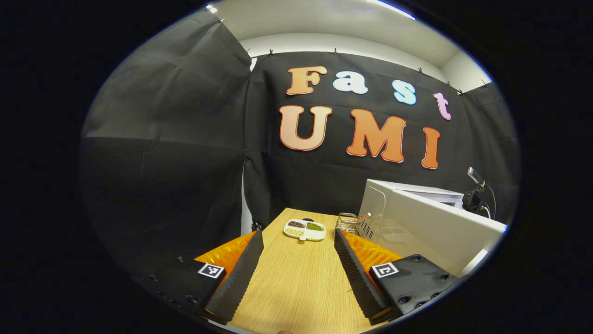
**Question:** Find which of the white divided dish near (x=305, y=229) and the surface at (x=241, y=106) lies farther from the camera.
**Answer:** the surface at (x=241, y=106)

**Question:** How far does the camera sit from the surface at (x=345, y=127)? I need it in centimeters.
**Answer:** 78.0 centimeters

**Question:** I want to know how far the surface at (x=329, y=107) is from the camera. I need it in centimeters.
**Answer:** 79.2 centimeters

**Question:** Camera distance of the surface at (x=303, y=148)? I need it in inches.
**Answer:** 33.4 inches

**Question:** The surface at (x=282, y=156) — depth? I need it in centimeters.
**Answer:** 88.7 centimeters

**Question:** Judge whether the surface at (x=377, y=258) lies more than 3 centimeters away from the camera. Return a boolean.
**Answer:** true

